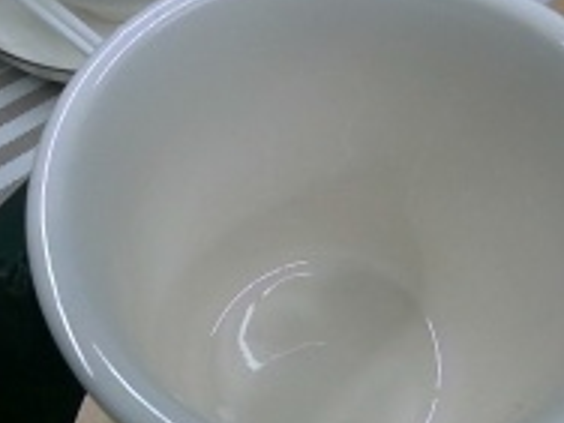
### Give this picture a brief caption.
Looking down into a glossy white vessel

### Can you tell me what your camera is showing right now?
I'm looking down into a glossy white cup or bowl, with part of a pale dish and some striped material at the left edge.

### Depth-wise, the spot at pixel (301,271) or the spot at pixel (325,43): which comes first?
spot at pixel (325,43)

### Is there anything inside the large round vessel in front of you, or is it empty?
It looks empty.

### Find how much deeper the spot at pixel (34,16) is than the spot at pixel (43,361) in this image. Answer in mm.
268

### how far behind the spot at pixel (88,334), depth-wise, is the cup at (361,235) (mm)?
61

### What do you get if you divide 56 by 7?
It's 8

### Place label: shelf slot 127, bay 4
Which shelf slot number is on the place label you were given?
The label says shelf slot 127.

